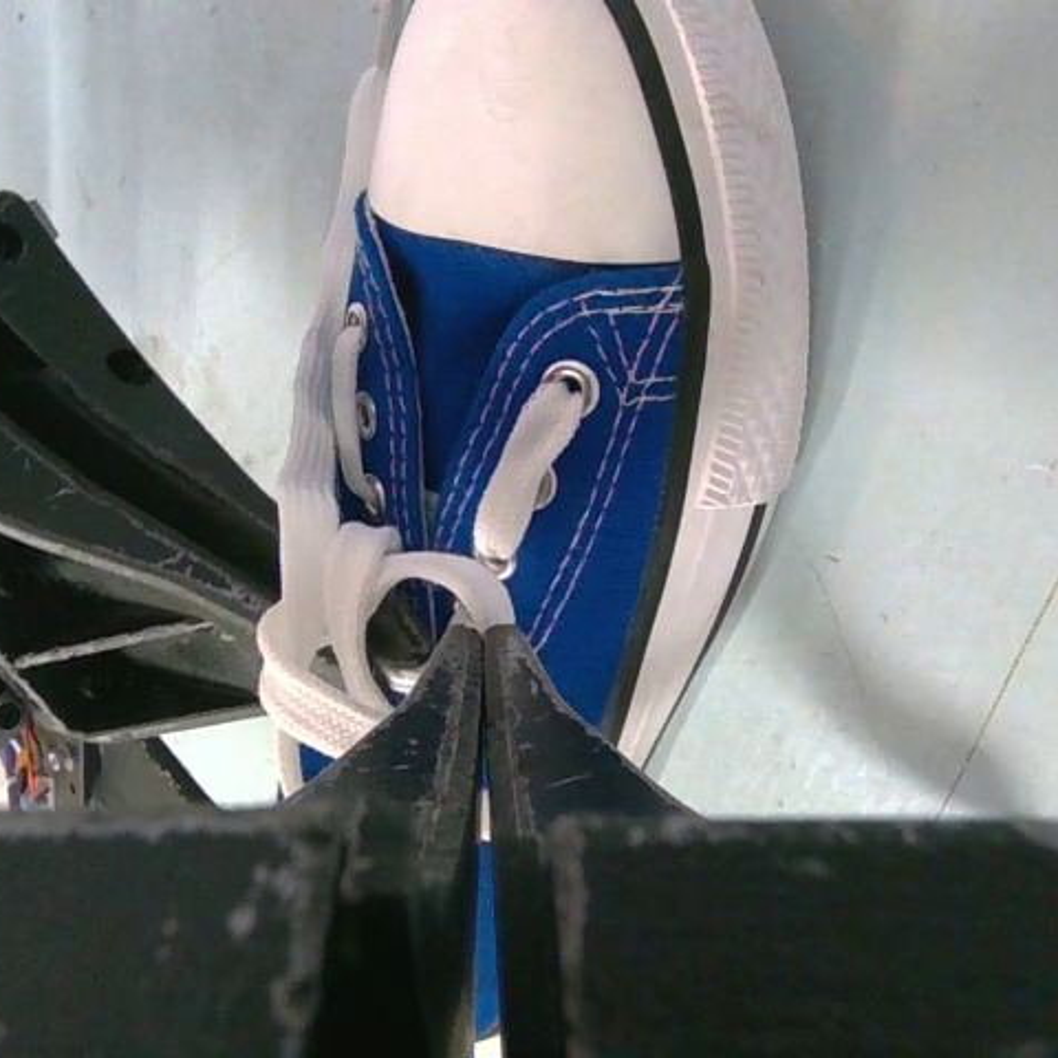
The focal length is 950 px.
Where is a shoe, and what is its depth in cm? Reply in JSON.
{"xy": [545, 424], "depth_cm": 15.3}
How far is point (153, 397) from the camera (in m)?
0.187
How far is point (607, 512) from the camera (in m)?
0.159
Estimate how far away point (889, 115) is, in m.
0.145
